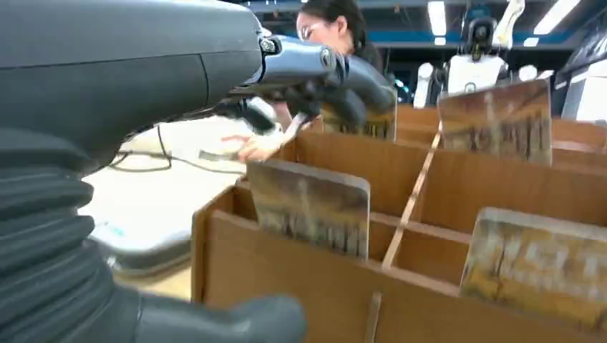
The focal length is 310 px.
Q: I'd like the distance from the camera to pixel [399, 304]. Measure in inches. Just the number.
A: 4.8
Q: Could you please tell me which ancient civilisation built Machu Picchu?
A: The Inca civilisation.
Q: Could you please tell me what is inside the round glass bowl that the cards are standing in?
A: It's a divided wooden box, not a glass bowl.
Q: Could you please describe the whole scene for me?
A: A brown wooden box divided into compartments stands in the foreground, with printed cards or panels sticking up from it. Dark robotic parts fill the left side of the view. Behind the box, a person with dark hair and glasses is near a white surface, and there is white equipment under bright ceiling lights.
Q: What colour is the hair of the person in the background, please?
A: Dark, close to black.
